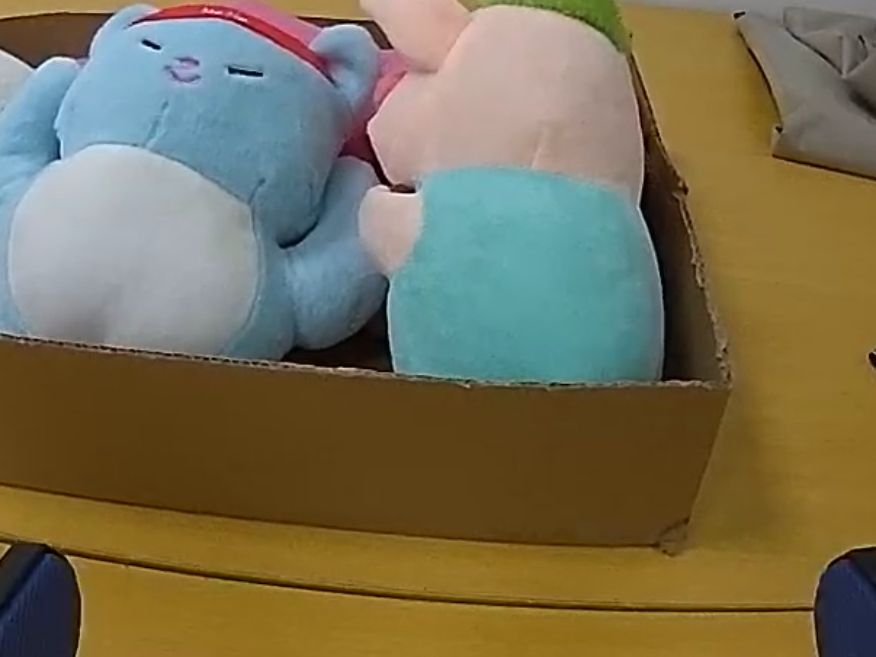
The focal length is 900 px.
range to the blue bear plush near column 164, row 189 (cm) ... 31.4
measured depth of the cardboard box near column 333, row 439 (cm) ... 29.1
the light blue plush near column 528, row 275 span across (cm) ... 9.0
lens-to-light blue plush near column 528, row 275 distance (cm) ... 28.9
